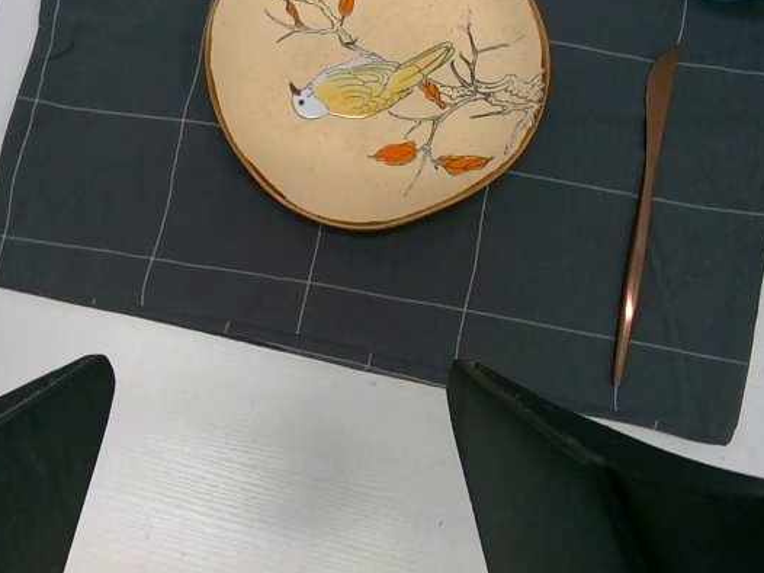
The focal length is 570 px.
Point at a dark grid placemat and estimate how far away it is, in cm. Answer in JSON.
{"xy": [105, 195], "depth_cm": 35.4}
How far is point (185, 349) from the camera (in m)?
0.353
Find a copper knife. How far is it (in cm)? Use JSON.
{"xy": [639, 224], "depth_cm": 33.9}
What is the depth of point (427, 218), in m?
0.344
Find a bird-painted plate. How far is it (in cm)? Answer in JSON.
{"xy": [381, 77], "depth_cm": 34.5}
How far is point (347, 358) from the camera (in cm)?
34.0
